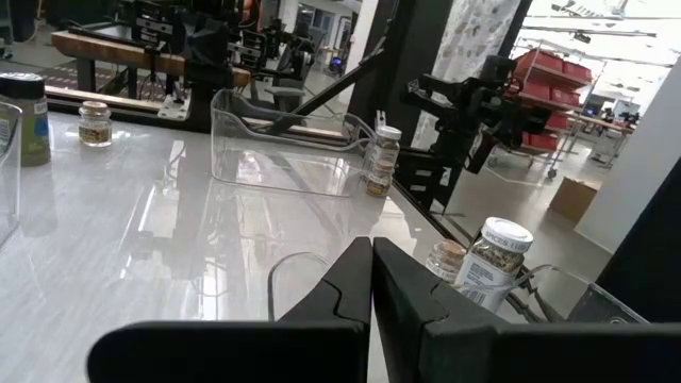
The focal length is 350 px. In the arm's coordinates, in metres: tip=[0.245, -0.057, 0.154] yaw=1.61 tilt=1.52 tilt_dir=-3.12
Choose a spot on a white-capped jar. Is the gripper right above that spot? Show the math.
White-capped jar: at (495, 255)
Where the gripper would land: below the image
Offset right in the image ≈ 0.152 m
Offset up in the image ≈ 0.175 m
Image right, in the arm's axes = (cos(yaw), sin(yaw)) = (cos(1.61), sin(1.61)) = (-0.039, 0.999)
Image up, in the arm's axes = (-sin(yaw), cos(yaw)) = (-0.999, -0.039)
Move = offset right · image right + offset up · image up = 0.152 · (-0.039, 0.999) + 0.175 · (-0.999, -0.039) = (-0.181, 0.145) m
Target = tip + move = (0.245, -0.057) + (-0.181, 0.145) = (0.064, 0.088) m
Length of the move = √((-0.181)² + 0.145²) = 0.232 m
Lined up (within 0.02 m)? 0.232 ≥ 0.02, so no
